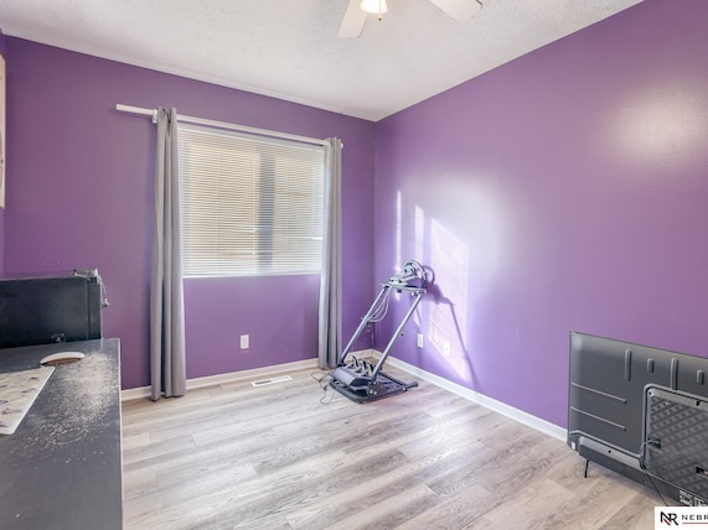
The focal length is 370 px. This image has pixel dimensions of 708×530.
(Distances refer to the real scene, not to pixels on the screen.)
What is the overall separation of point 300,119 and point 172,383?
2536 mm

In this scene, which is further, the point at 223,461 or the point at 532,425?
the point at 532,425

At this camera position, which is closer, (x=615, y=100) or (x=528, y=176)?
(x=615, y=100)

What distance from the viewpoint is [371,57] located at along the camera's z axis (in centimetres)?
265

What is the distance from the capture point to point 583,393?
199 centimetres

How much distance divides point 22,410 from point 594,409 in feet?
7.74

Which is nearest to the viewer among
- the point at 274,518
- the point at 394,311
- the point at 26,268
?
the point at 274,518

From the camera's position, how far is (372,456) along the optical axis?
214 centimetres

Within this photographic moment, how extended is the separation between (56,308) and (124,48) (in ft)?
6.39

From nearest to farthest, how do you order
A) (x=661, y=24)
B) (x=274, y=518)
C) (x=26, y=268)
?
(x=274, y=518) → (x=661, y=24) → (x=26, y=268)

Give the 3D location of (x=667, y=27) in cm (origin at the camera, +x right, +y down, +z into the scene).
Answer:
(161, -122, 194)

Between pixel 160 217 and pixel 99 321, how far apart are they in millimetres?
1281

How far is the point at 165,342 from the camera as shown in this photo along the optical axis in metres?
2.84

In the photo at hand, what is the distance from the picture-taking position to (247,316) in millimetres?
3286

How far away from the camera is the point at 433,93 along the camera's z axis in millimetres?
3252

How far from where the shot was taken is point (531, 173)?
2.55m

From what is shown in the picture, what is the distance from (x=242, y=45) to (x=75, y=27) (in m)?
1.00

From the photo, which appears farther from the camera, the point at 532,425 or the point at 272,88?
the point at 272,88

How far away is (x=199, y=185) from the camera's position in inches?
119

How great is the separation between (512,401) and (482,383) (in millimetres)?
259

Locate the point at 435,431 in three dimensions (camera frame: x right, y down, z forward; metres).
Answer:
(0.53, 1.09, 2.45)

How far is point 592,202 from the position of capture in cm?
225

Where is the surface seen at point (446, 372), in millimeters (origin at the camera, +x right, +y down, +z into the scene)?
(790, 913, 3191)
